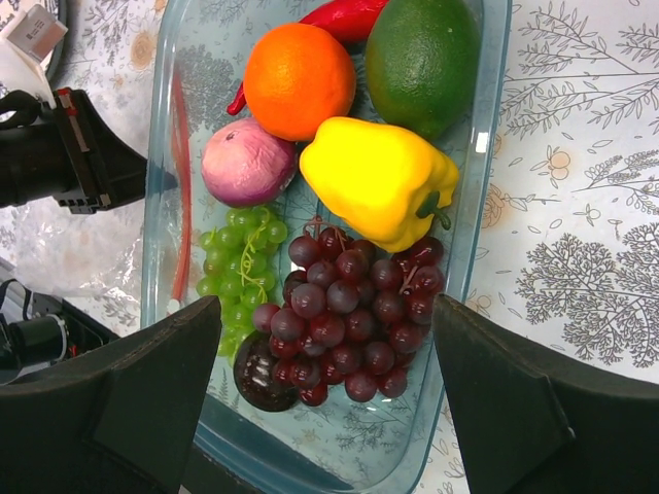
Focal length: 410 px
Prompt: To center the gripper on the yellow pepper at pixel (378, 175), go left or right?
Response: right

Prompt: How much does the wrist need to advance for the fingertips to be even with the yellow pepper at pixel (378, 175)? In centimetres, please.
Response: 9.3 centimetres

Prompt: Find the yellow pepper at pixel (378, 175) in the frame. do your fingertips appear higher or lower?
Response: lower

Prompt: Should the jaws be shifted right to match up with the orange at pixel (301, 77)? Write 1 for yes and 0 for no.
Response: 0

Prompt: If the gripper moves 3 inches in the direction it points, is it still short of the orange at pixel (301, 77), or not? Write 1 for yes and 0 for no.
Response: 1

